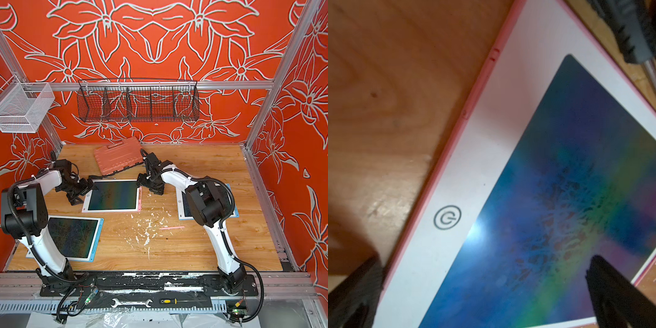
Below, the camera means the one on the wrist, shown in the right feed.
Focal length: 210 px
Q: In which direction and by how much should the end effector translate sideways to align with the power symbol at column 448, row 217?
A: Close to 1.6 cm left.
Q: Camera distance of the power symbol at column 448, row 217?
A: Around 9.5 cm.
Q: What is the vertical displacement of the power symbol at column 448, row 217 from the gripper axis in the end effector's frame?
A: I'd say 2.0 cm up.
